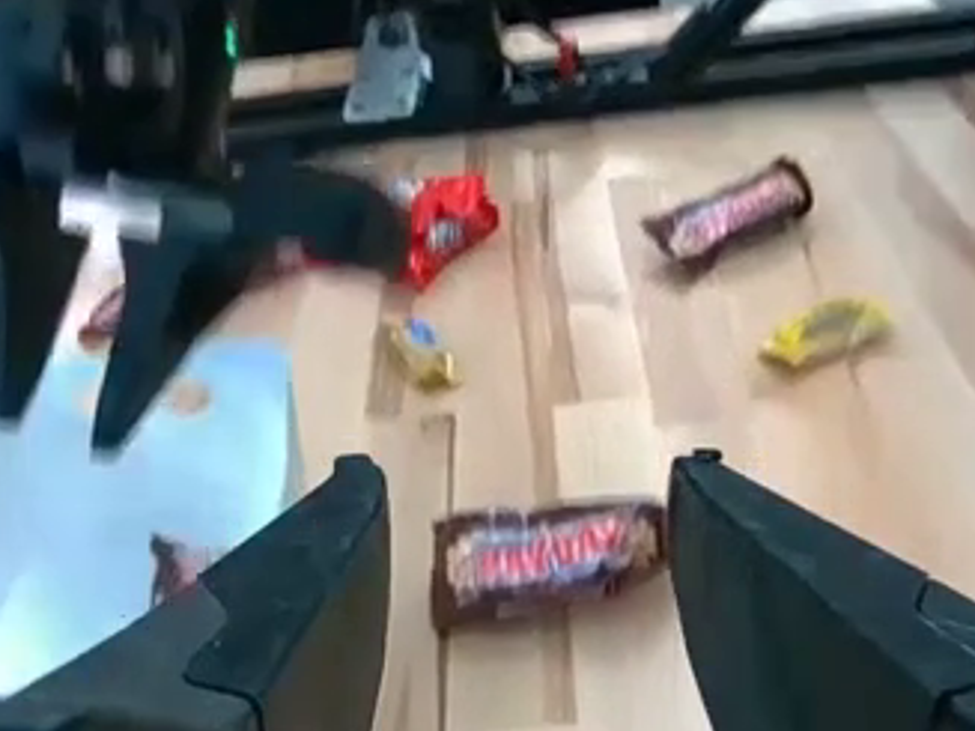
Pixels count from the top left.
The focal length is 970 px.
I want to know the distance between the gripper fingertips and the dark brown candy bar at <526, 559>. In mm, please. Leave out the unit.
237
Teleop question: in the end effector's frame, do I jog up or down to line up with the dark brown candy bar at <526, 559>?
down
